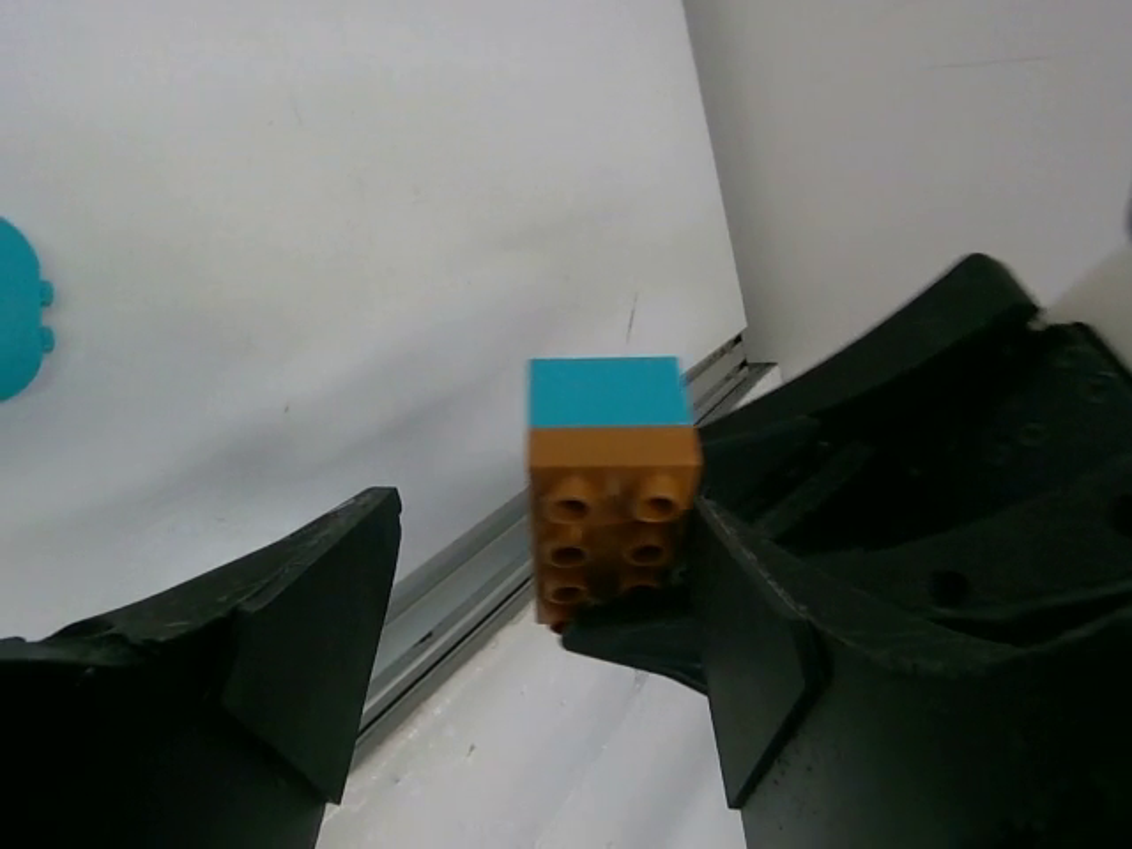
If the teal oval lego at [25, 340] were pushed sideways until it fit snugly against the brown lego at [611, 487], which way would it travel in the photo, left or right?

right

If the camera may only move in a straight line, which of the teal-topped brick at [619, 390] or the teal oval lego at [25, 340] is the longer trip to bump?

the teal oval lego

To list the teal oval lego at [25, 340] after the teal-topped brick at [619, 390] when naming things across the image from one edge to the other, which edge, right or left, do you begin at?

right

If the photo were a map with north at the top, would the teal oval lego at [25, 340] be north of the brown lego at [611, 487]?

yes

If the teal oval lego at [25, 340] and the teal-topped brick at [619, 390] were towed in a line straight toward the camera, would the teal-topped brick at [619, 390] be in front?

yes

